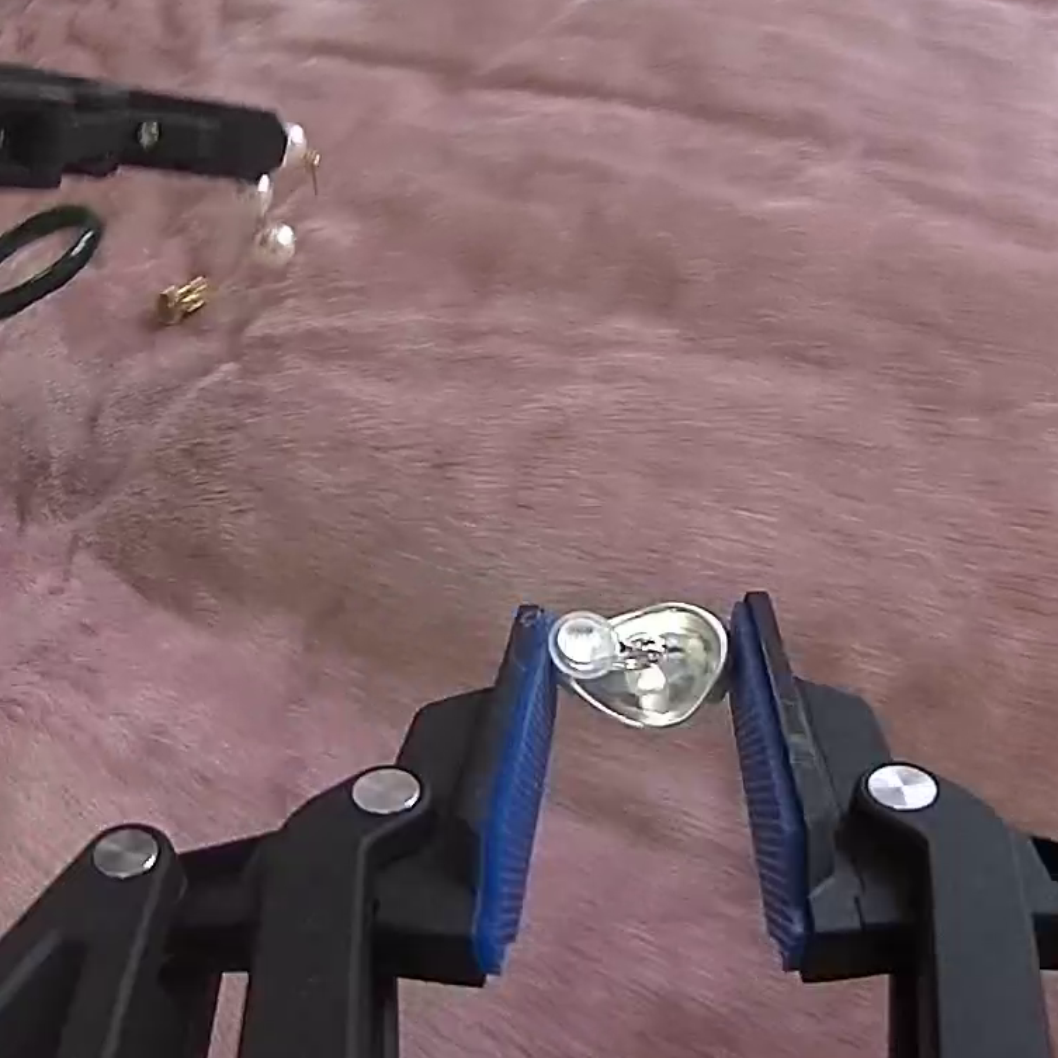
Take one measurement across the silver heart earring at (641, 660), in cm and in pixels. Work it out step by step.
True size ~ 1.7 cm
Edge pixels: (636, 610), (648, 728)
Apparent size = sqrt((648 - 636)**2 + (728 - 610)**2) = 119 px
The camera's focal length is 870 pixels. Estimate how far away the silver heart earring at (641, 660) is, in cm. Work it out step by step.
Distance = focal length * true size / apparent size = 870 * 1.7 / 119 = 12.4 cm
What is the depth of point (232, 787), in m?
0.169
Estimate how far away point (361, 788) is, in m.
0.073
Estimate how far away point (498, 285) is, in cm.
27.7
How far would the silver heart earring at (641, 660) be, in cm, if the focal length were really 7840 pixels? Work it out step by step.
Distance = focal length * true size / apparent size = 7840 * 1.7 / 119 = 112.0 cm
